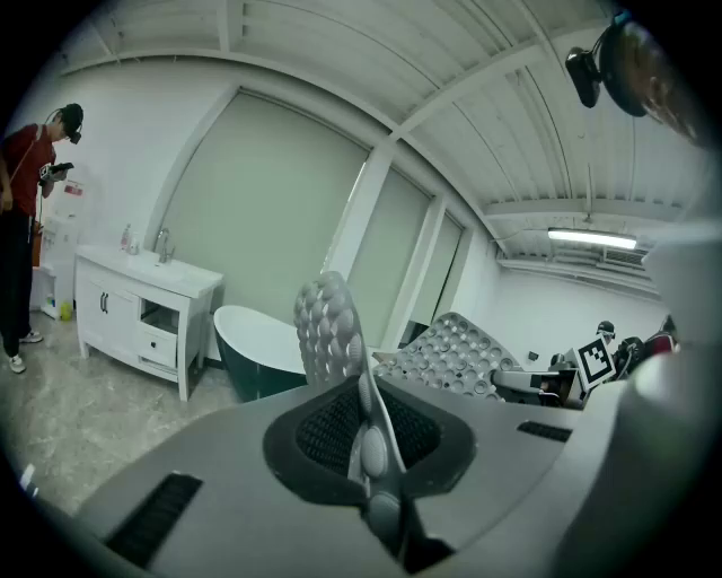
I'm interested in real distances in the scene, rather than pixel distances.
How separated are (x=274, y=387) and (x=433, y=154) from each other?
2.500 m

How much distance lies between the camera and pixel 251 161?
43.48 inches

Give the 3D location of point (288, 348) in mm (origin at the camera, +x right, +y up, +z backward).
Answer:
(-601, -487, -1308)

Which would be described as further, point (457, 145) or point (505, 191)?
point (505, 191)

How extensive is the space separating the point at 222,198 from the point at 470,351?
5.873ft

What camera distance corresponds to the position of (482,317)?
115.33 inches

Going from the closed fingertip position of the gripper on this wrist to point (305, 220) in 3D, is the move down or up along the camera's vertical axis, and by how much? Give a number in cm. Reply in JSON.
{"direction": "up", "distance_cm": 67.6}

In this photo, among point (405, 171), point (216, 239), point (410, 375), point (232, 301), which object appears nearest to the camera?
point (410, 375)

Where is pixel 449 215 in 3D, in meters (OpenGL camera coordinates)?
(1.336, 1.126, -2.272)

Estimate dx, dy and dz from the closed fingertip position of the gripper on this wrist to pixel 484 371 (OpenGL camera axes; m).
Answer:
(0.206, -0.089, -0.129)

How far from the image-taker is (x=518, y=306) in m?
2.539

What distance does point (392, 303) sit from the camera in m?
2.065

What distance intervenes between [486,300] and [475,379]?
137.92 inches

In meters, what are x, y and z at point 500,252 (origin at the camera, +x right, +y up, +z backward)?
(2.801, 0.752, -2.815)

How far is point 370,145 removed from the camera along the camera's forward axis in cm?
151.6

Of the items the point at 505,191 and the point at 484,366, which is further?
the point at 505,191

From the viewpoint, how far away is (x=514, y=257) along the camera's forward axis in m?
2.818

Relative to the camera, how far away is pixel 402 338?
2.604 metres

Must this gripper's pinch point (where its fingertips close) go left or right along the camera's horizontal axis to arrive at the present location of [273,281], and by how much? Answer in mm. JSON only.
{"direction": "left", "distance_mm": 779}

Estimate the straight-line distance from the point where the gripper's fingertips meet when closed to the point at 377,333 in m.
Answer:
2.020

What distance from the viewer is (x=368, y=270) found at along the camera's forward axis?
183.4 centimetres

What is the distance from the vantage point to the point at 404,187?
1842 millimetres

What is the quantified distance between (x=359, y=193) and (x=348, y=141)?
0.643 meters

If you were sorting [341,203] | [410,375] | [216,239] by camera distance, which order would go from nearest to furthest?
[410,375], [216,239], [341,203]

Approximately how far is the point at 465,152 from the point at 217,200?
2.507 m

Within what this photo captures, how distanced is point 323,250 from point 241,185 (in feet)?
3.028

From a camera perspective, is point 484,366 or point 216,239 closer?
point 484,366
